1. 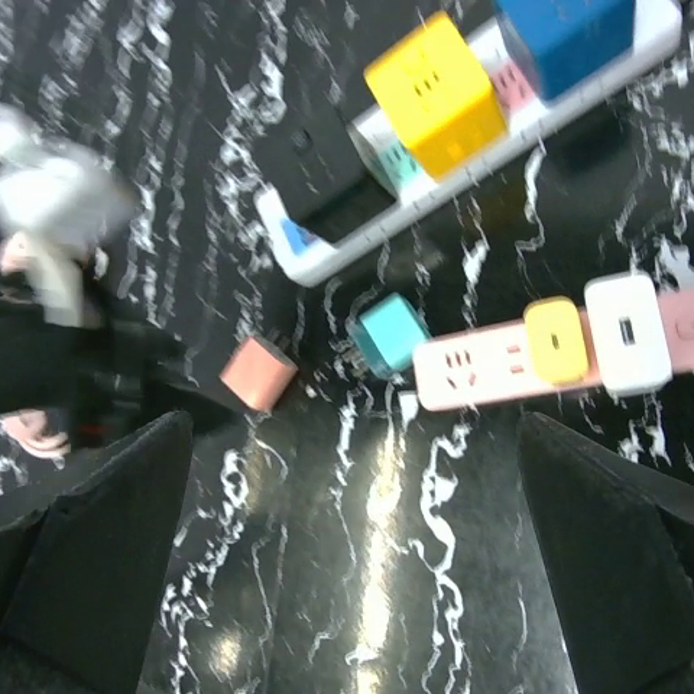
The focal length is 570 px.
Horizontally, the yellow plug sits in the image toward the right.
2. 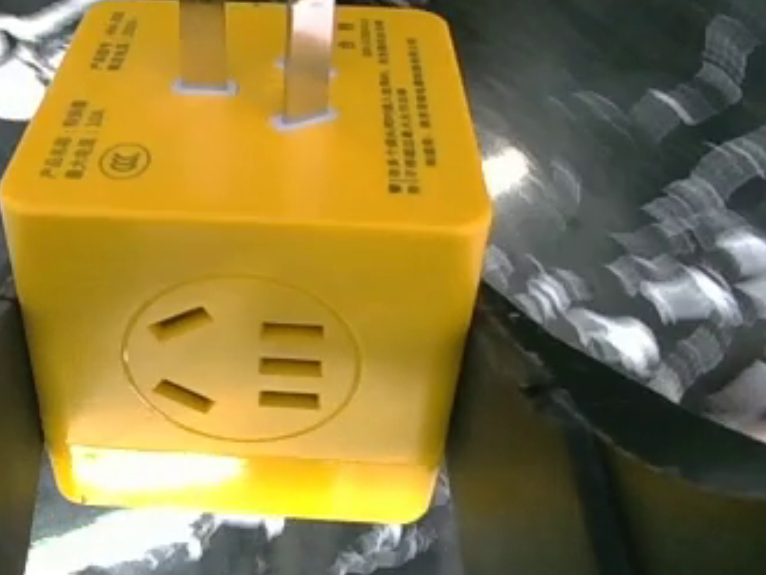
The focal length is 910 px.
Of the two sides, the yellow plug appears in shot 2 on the left.
